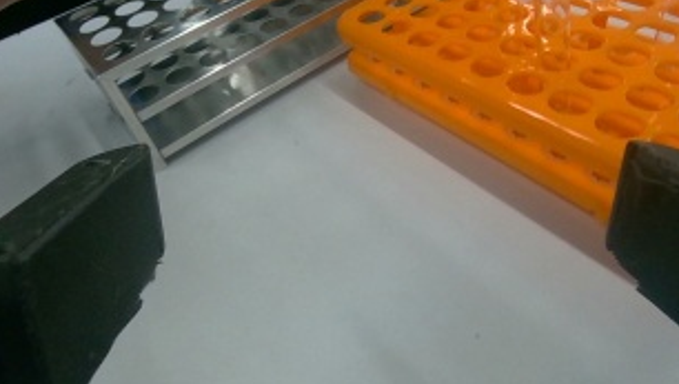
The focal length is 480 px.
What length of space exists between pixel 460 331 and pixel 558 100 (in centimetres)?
11.0

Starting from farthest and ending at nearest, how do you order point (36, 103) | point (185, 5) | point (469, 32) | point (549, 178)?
point (36, 103), point (185, 5), point (469, 32), point (549, 178)

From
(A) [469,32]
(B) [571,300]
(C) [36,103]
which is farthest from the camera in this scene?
(C) [36,103]

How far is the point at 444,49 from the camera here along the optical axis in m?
0.253

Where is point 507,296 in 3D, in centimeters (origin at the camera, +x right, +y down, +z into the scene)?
(7.1, 4.4, 20.5)

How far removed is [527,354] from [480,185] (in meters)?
0.089

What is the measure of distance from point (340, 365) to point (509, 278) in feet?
0.266

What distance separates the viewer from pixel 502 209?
0.235m

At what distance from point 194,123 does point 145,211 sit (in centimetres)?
22.9

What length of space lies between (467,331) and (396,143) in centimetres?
12.0

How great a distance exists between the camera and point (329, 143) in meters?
0.290

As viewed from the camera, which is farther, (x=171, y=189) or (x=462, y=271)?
(x=171, y=189)

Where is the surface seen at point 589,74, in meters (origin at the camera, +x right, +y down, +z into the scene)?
(0.116, -0.055, 0.218)

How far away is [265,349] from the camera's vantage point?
210mm

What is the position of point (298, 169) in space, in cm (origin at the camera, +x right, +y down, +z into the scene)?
(-2.4, -1.3, 28.0)

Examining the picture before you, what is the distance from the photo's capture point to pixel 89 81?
39.5cm

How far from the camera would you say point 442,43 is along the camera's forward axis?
0.827 ft

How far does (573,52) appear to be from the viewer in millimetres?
226

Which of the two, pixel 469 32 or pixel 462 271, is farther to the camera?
pixel 469 32

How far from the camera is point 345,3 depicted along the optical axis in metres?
0.319

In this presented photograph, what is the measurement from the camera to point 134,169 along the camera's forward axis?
8.1cm

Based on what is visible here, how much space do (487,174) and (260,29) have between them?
0.172 m

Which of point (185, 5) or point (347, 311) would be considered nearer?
point (347, 311)
